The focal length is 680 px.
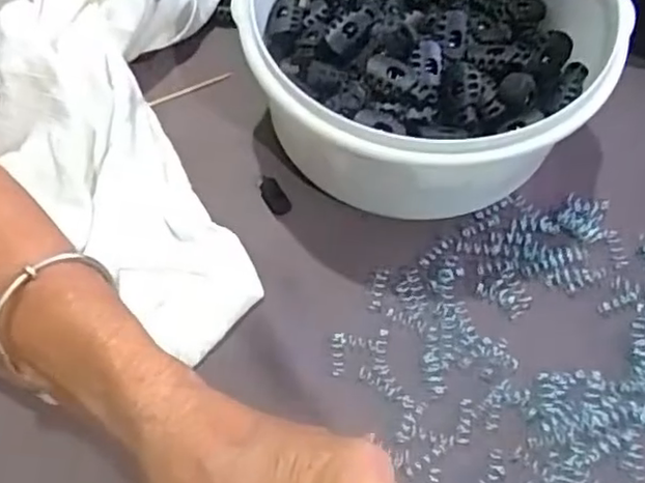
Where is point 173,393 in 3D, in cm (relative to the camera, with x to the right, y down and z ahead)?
(-5.2, 5.3, 23.3)

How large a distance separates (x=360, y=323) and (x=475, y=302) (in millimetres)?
54

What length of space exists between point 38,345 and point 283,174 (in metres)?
0.15

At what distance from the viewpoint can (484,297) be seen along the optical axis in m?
0.31

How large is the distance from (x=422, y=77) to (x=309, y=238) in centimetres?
9.2

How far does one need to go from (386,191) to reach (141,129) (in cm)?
12.9

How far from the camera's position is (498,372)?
29.4 centimetres

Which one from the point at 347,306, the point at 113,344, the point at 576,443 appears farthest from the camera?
the point at 347,306

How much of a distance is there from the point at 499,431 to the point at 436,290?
0.07 meters

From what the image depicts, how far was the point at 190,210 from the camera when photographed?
0.32 meters

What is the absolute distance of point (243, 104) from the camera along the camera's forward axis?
36.8 cm

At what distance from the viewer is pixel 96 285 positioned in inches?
10.43

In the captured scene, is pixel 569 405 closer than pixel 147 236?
Yes

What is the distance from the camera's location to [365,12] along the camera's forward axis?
317mm

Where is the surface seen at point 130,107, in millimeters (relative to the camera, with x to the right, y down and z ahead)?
(-96, -67, 335)

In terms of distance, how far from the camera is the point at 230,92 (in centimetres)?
37.1

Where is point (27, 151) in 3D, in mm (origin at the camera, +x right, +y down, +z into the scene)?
(-149, -45, 337)

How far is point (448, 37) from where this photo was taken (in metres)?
0.30

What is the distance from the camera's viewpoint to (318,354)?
0.976 feet

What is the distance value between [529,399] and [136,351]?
6.48 inches

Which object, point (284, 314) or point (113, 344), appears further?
point (284, 314)

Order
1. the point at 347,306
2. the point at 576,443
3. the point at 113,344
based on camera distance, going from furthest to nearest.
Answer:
the point at 347,306 > the point at 576,443 > the point at 113,344

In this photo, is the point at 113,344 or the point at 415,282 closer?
the point at 113,344
